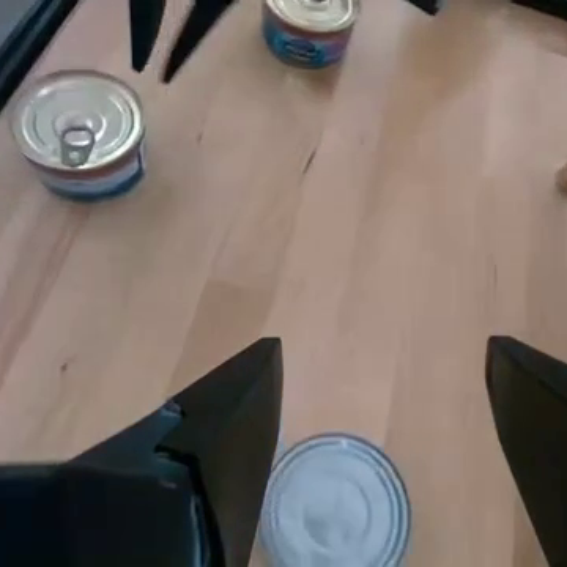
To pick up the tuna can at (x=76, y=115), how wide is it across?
3 inches
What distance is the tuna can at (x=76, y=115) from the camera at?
14 inches
